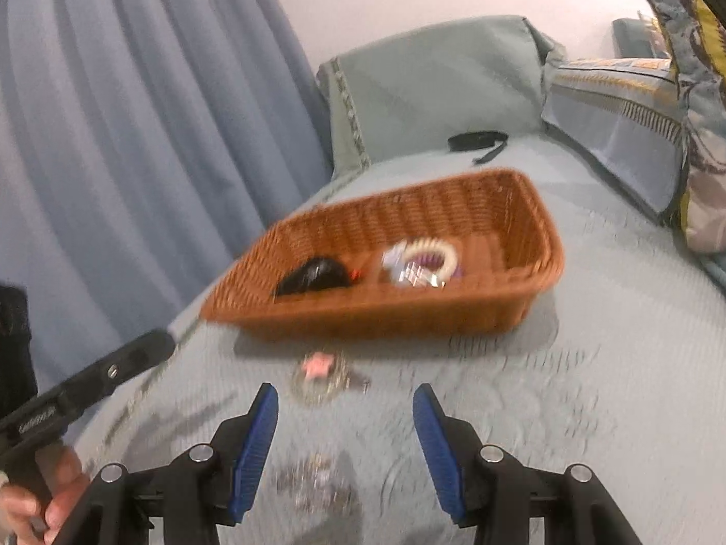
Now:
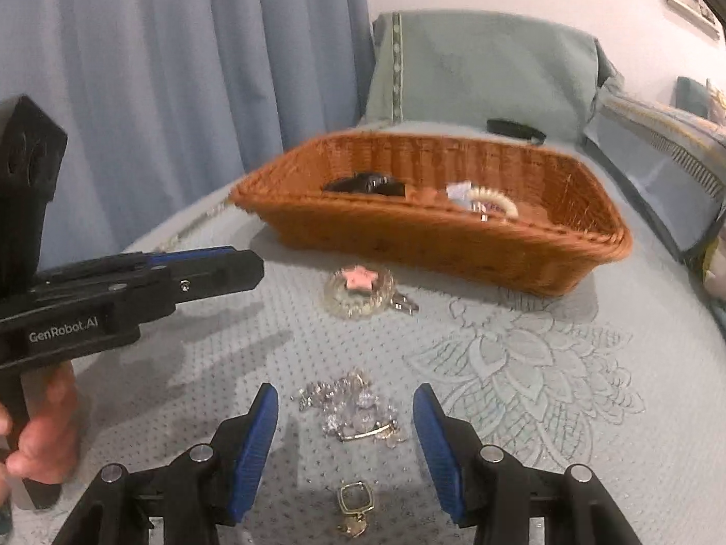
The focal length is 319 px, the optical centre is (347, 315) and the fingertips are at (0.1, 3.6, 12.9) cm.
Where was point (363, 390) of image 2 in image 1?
[322, 468]
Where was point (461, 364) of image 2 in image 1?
[408, 430]
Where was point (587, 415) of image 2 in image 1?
[541, 455]
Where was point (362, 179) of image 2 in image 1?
[302, 274]
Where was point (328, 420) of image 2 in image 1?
[295, 495]
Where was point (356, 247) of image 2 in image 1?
[313, 335]
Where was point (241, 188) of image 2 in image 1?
[208, 304]
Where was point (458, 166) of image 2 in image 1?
[404, 217]
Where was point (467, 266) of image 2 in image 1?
[412, 330]
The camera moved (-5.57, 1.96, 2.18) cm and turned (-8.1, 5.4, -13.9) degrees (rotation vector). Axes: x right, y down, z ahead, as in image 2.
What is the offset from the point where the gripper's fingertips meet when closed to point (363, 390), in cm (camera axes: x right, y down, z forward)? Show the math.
Match in image 1: (322, 468)
Lens distortion: small
With the camera's turn undone = (322, 468) rotated by (8.1, -5.4, 13.9) degrees = (264, 405)
Parallax in x = 264 - 363 = -99 px
Pixels from centre = 264 - 347 = -83 px
Depth = (focal length * move right - pixels from centre * move ahead) / parallax = (319 * (-5.57) - (-83) * 2.18) / (-99) = (-1776.83 - (-180.94)) / (-99) = -1595.89 / (-99) = 16.1 cm
Right of the camera = (x - centre x) * depth / focal length = (363 - 347) * 16.1 / 319 = 0.8 cm
Down from the camera = (y - centre y) * depth / focal length = (390 - 315) * 16.1 / 319 = 3.8 cm
Offset = (right, down, depth) - fingertips = (0.8, 3.8, 16.1) - (0.1, 3.6, 12.9) = (0.7, 0.2, 3.2) cm
Between the fingers? no
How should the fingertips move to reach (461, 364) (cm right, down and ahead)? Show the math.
Match in image 1: (408, 430)
Lens distortion: small
With the camera's turn undone = (408, 430) rotated by (8.1, -5.4, 13.9) degrees = (353, 388)
Parallax in x = 353 - 461 = -108 px
Pixels from centre = 353 - 347 = 6 px
Depth = (focal length * move right - pixels from centre * move ahead) / parallax = (319 * (-5.57) - 6 * 2.18) / (-108) = (-1776.83 - 13.08) / (-108) = -1789.91 / (-108) = 16.6 cm
Right of the camera ≈ 6.2 cm
Down from the camera ≈ 2.7 cm
Offset = (right, down, depth) - fingertips = (6.2, 2.7, 16.6) - (0.1, 3.6, 12.9) = (6.1, -0.9, 3.7) cm
Between the fingers? no
